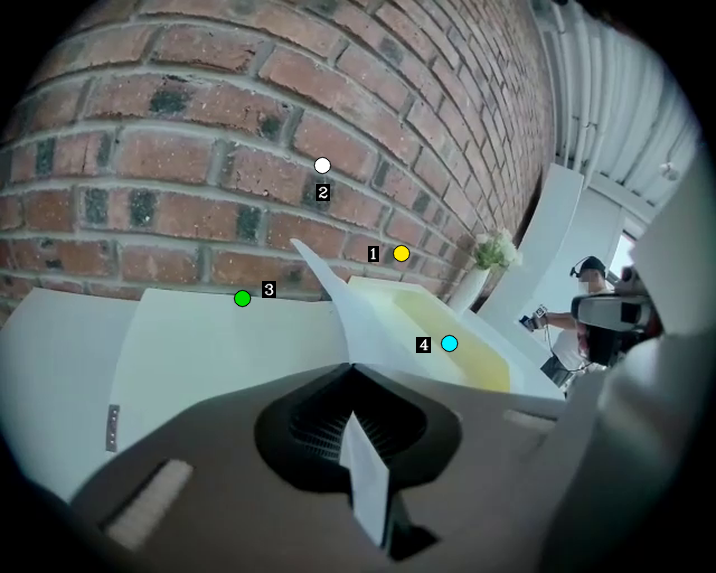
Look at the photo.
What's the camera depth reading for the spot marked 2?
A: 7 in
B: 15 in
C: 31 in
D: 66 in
A

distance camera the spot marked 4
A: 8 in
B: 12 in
B

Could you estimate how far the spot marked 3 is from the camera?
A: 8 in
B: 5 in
A

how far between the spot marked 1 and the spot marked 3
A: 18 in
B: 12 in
B

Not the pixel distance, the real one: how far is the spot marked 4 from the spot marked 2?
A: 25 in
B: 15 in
B

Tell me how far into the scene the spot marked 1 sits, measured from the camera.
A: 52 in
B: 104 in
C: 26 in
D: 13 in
D

